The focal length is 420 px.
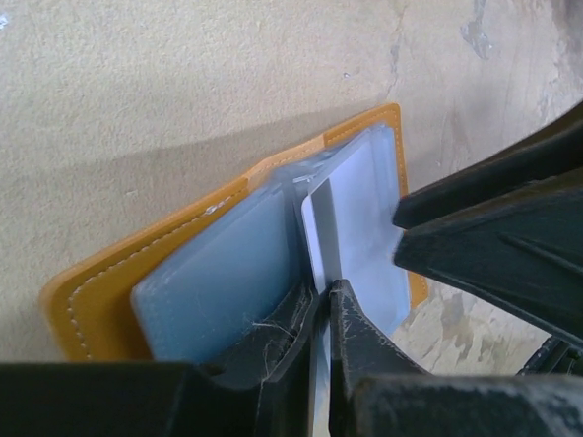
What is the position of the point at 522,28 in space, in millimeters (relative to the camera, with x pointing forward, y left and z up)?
(280, -163, 135)

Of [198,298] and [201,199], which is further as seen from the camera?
[201,199]

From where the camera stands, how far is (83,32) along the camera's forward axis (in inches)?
4.72

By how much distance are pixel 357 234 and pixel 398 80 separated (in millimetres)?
89

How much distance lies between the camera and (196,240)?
11.9 cm

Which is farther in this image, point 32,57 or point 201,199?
point 201,199

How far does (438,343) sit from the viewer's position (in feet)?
0.771

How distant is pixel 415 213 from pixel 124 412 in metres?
0.146

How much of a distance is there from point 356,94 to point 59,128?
0.114m

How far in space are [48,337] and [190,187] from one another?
5.6 cm

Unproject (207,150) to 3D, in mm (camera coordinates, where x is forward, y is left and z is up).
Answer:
(143, 27, 22)

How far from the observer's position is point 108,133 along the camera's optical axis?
12.5cm

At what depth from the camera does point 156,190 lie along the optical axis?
134mm

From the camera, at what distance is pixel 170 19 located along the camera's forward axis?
0.133 metres

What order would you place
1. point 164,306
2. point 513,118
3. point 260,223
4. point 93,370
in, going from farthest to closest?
point 513,118 > point 260,223 > point 164,306 > point 93,370

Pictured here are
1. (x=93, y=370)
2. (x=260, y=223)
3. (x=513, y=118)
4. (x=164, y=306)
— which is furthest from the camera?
(x=513, y=118)

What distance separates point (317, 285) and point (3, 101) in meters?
0.095

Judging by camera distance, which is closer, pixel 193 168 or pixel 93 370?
pixel 93 370

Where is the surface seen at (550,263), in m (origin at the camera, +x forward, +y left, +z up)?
(0.131, -0.086, -0.015)

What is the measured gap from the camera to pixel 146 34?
0.130 metres

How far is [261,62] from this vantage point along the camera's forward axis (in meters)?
0.153

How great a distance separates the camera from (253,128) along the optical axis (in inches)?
6.02

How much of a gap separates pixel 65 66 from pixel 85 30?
0.45 inches
